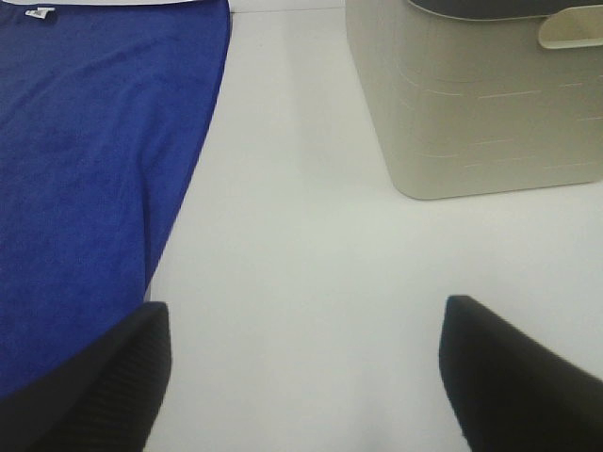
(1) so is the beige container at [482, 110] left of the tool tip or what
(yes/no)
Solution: no
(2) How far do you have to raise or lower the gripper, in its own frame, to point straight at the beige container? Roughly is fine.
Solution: 15 mm up
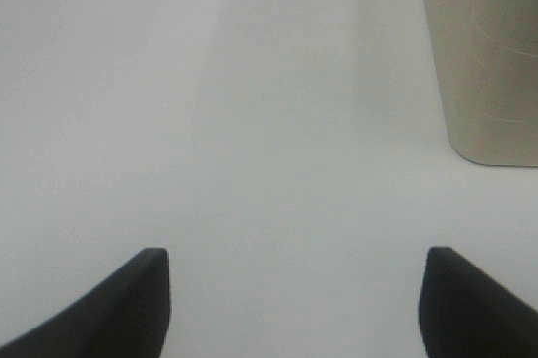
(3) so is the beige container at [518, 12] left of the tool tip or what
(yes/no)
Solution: no
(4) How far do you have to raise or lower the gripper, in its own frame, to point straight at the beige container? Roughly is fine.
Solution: 45 mm up
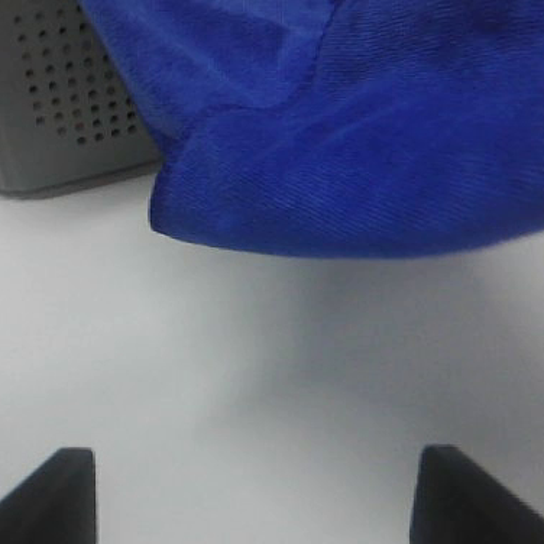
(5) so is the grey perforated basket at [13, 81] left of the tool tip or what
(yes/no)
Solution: yes
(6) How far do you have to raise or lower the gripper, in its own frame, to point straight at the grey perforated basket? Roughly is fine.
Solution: 49 mm up
